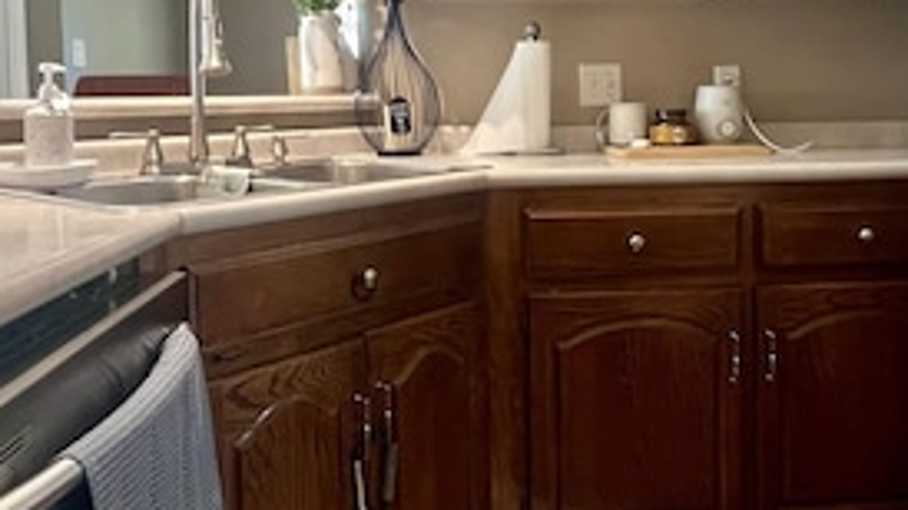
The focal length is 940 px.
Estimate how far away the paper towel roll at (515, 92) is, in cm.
238.1
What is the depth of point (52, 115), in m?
1.621
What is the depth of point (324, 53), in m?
2.480
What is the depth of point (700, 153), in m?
2.213
